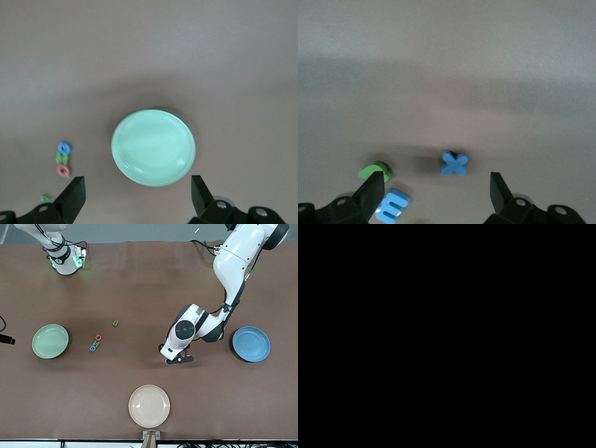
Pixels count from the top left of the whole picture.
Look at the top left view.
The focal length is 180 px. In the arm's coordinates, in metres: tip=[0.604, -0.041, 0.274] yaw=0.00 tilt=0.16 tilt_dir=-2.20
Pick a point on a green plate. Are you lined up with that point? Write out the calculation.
Green plate: pixel (154, 146)
Going straight down, the gripper lands at: (155, 111)
Error right in the image ≈ -0.003 m
Error up in the image ≈ -0.096 m
Image right, in the arm's axes = (cos(yaw), sin(yaw)) = (cos(0.00), sin(0.00)) = (1.000, 0.000)
Image up, in the arm's axes = (-sin(yaw), cos(yaw)) = (0.000, 1.000)
Move = error right × image right + error up × image up = -0.003 × (1.000, 0.000) + (-0.096) × (0.000, 1.000) = (-0.003, -0.096) m
Target = tip + move = (0.604, -0.041) + (-0.003, -0.096) = (0.601, -0.137) m
Length of the move = √((-0.003)² + (-0.096)²) = 0.096 m
Lined up (within 0.02 m)? 0.096 ≥ 0.02, so no
